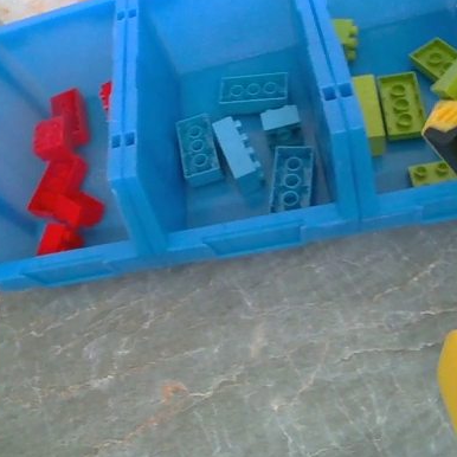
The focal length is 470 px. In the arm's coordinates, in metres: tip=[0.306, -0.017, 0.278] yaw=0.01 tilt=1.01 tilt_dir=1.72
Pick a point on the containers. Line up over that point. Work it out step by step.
Containers: pixel (236, 239)
Spot straight below the gripper: (305, 425)
Gap right in the picture ≈ -0.034 m
Gap up in the picture ≈ 0.120 m
Picture right, in the arm's axes = (cos(yaw), sin(yaw)) = (cos(0.01), sin(0.01)) = (1.000, 0.010)
Picture up, in the arm's axes = (-sin(yaw), cos(yaw)) = (-0.010, 1.000)
Move = gap right * picture right + gap up * picture up = -0.034 * (1.000, 0.010) + 0.120 * (-0.010, 1.000) = (-0.035, 0.120) m
New position = tip + move = (0.306, -0.017) + (-0.035, 0.120) = (0.271, 0.103) m
Distance to move = sqrt((-0.035)^2 + 0.120^2) = 0.125 m
Lined up before the move (within 0.02 m)? 0.125 >= 0.02, so no
